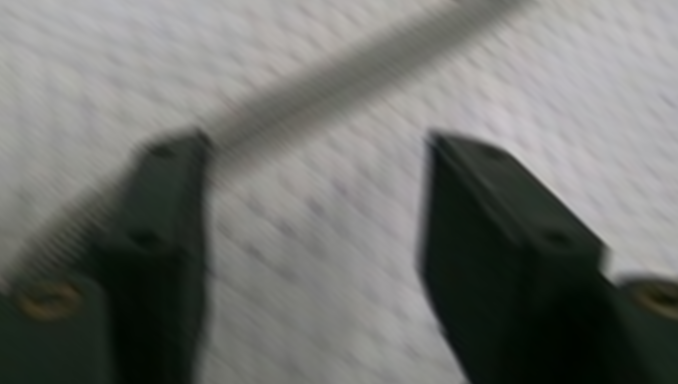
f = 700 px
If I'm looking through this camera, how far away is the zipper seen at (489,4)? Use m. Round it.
0.18 meters
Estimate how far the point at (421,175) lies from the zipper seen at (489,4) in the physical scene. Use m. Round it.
0.06 meters
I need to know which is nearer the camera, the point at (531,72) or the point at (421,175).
the point at (421,175)
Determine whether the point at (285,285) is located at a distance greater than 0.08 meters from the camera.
yes
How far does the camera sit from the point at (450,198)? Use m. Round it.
0.10 meters
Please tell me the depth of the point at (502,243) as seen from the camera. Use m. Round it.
0.08 meters
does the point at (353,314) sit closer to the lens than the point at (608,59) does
yes
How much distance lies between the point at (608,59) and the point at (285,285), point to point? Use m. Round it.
0.11 meters
